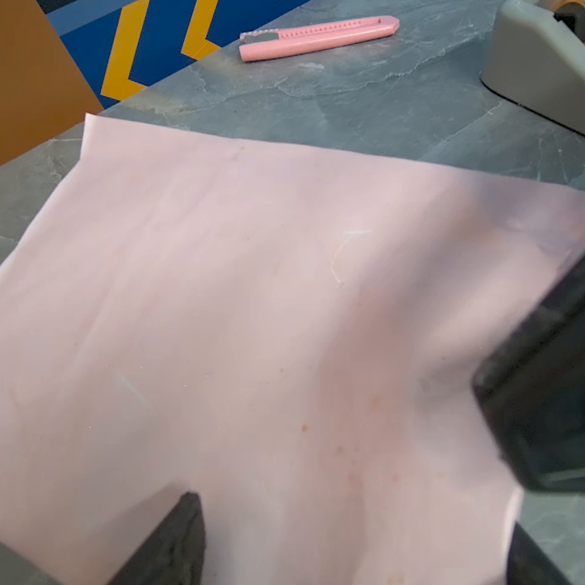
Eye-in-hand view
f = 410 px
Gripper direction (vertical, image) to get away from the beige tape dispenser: down.
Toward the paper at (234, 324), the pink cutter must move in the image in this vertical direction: down.
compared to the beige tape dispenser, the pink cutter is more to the left in this shot.
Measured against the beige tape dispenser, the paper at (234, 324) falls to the left in the image.
